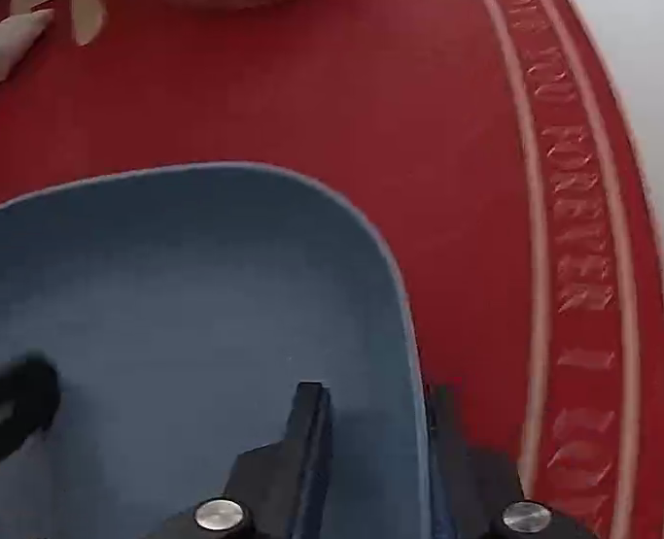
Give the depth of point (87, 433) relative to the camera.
13.5 centimetres from the camera.
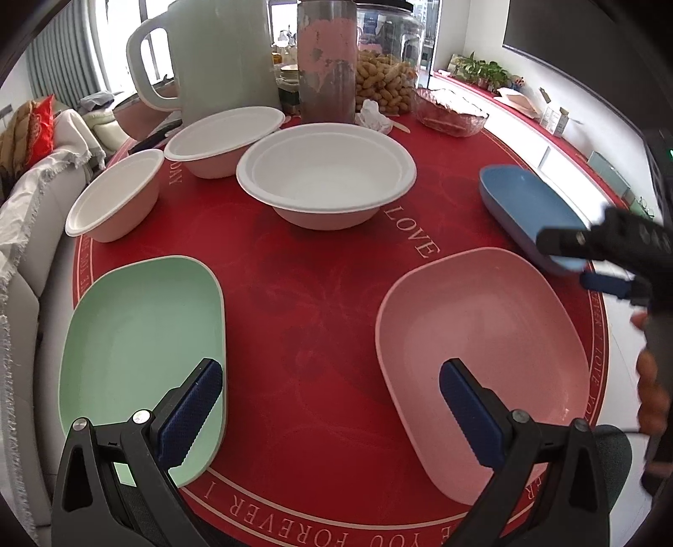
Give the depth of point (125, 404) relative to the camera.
11.5 centimetres from the camera.
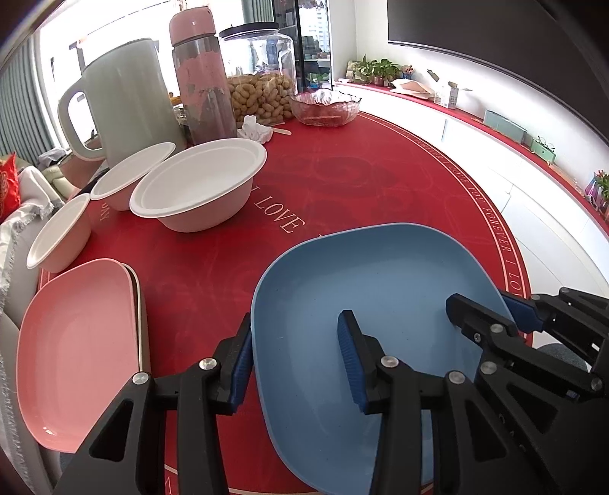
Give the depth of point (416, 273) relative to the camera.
13.9 centimetres from the camera.
